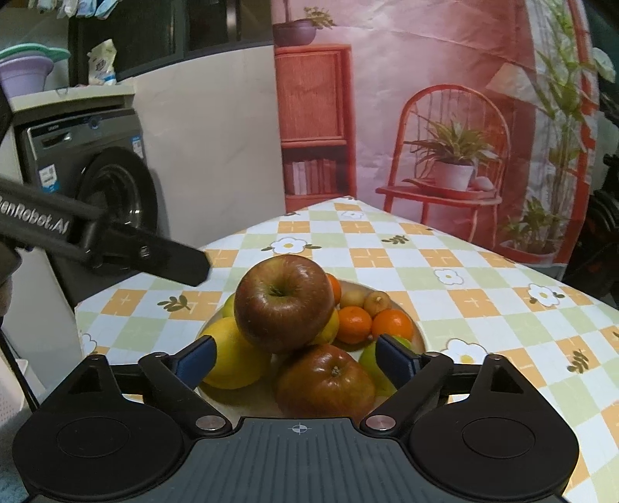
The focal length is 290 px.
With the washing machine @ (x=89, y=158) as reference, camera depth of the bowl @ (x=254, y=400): closer.
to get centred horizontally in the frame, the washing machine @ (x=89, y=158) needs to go right.
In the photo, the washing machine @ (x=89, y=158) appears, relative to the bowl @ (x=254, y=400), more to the left.
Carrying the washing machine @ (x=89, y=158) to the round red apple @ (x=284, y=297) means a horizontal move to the right in the frame.
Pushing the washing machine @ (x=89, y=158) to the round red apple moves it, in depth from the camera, closer
